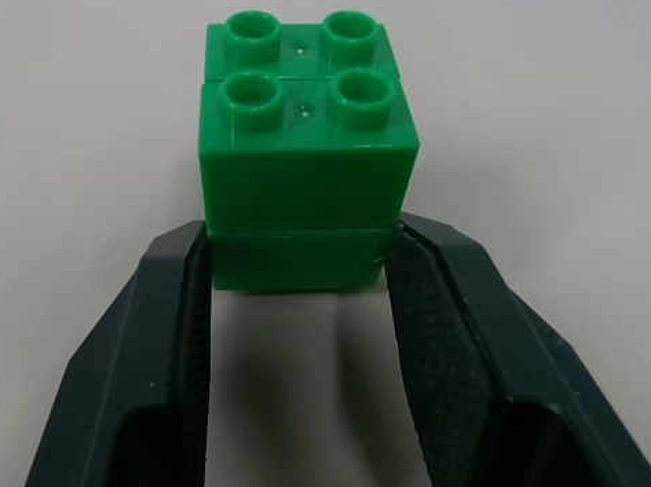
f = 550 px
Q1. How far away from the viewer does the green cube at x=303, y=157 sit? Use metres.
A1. About 0.080 m.

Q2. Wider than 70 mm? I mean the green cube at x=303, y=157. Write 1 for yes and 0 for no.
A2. 0

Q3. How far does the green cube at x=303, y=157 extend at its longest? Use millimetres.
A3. About 51 mm.

